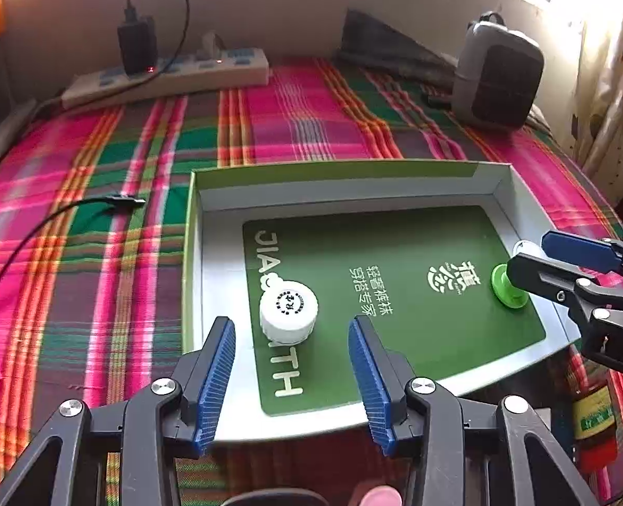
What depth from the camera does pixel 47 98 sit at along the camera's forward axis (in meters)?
0.328

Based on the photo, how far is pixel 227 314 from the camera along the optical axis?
16.0cm

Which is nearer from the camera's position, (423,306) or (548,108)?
(423,306)

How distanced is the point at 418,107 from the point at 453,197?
175 mm

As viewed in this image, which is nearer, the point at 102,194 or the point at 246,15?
the point at 102,194

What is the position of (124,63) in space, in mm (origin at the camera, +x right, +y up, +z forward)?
(-211, 218, 276)

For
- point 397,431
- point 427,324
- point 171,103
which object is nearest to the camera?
point 397,431

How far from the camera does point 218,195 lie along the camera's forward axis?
0.190 meters

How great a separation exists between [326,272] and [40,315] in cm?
17.7

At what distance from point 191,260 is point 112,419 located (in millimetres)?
92

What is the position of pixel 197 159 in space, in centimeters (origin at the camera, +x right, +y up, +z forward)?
(-8.9, 7.3, 23.4)

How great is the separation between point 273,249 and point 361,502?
0.141 metres

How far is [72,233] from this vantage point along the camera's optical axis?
0.178 m

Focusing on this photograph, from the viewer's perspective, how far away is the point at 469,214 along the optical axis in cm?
22.6

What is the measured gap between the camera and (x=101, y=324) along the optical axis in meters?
0.146

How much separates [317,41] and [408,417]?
471 mm

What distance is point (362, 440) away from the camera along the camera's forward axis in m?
0.130

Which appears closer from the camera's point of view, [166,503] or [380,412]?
[166,503]

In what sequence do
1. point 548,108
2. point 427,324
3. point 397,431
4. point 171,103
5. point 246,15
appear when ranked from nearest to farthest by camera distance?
1. point 397,431
2. point 427,324
3. point 171,103
4. point 246,15
5. point 548,108

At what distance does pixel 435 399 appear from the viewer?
0.239 ft

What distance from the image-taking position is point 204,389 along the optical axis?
3.06 inches

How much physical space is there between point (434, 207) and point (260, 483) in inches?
8.15

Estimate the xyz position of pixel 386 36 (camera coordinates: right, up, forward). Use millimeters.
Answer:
(111, 301, 367)
